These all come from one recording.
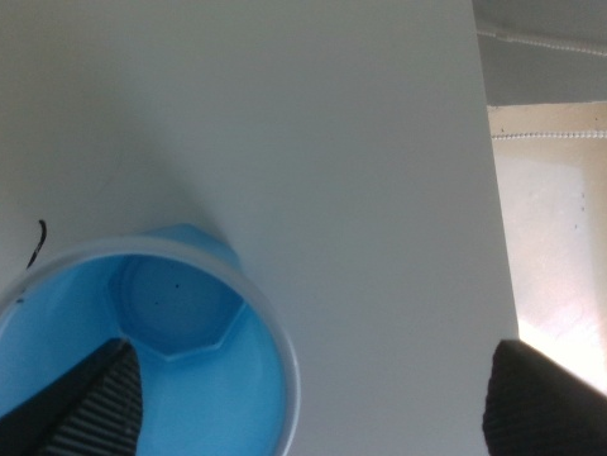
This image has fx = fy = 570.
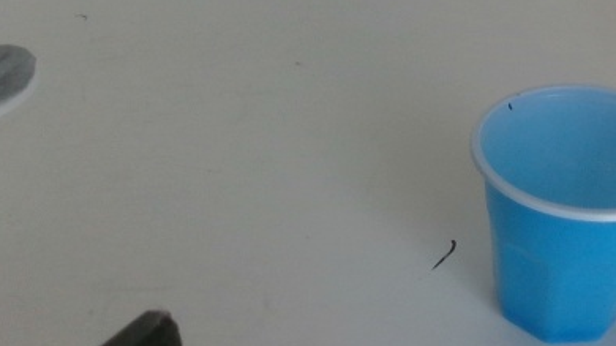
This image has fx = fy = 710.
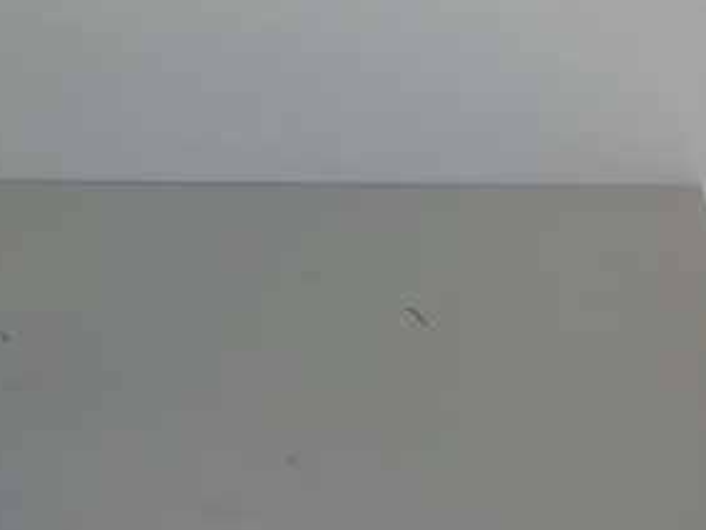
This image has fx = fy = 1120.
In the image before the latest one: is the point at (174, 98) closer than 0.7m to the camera Yep.
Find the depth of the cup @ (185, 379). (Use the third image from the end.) 0.189m.
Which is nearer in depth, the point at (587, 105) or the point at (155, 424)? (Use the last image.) The point at (155, 424).
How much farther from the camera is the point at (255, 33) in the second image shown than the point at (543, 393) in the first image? 0.368m.
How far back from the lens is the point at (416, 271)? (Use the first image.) 0.209m.
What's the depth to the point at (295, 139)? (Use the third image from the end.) 0.196m.
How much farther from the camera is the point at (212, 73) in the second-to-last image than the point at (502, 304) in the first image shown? 0.216m.
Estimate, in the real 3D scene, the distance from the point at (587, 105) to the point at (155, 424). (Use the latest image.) 0.297m.
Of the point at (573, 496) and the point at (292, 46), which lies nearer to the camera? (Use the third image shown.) The point at (573, 496).
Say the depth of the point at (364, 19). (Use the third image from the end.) 0.191m.
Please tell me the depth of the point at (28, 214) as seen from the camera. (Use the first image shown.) 0.189m.
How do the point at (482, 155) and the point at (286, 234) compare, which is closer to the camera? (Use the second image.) The point at (482, 155).
